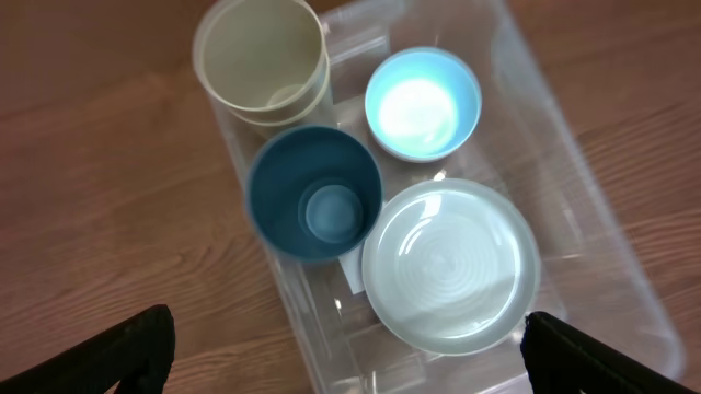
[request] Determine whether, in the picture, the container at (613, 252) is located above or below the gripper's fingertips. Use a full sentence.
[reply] In the picture, the container at (613, 252) is above the gripper's fingertips.
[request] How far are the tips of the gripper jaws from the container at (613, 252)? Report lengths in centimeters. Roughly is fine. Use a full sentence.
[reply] The distance from the fingertips to the container at (613, 252) is 43 cm.
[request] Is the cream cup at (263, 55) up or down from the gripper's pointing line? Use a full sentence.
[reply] In the tool frame, pointing straight at the cream cup at (263, 55) requires the gripper to move up.
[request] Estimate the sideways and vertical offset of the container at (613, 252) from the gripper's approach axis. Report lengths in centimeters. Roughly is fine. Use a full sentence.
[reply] To center the container at (613, 252) on the tool axis, the gripper moves 30 cm right and 16 cm down.
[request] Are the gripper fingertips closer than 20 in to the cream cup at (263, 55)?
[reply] yes
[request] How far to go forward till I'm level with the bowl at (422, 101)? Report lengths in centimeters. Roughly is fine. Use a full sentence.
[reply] Projected onto the approach axis, the distance from the fingertips to the bowl at (422, 101) comes to 34 cm.
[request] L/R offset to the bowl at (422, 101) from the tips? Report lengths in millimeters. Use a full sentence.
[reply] For the fingers to line up with the bowl at (422, 101), the hand should shift 79 mm right.
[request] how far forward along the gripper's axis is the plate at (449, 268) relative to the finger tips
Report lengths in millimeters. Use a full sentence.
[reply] Counting only the direction the gripper points, the plate at (449, 268) is ahead of the jaw tips by 254 mm.
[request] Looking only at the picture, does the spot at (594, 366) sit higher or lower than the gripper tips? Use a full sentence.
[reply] The spot at (594, 366) is lower in the picture.
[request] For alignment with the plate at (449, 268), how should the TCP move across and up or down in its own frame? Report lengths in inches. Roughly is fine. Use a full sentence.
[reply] Aligning the claw with the plate at (449, 268) in the gripper's own frame takes 4 in right and 7 in down.
